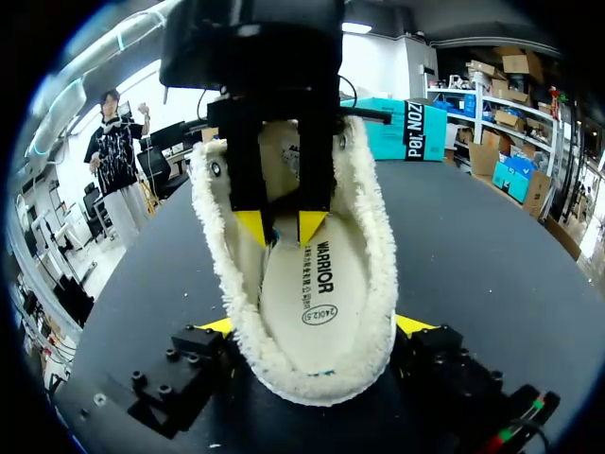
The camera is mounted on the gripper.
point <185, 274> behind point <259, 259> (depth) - 1 in
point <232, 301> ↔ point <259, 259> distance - 2 in
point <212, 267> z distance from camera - 6 in
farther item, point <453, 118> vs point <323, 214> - Point <453, 118>
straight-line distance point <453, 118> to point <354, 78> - 67 in
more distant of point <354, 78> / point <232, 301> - Point <354, 78>
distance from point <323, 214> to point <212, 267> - 4 in
